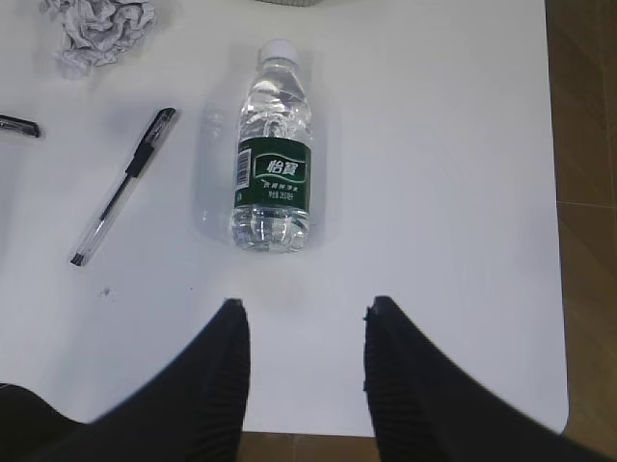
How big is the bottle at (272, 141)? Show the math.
Actual size ≈ 17.9 cm
Edge pixels: (269, 250), (276, 39)
Apparent size = √((276 - 269)² + (250 - 39)²) = 211 px
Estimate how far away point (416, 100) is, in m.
0.452
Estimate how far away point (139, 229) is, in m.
0.391
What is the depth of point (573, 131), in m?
1.250
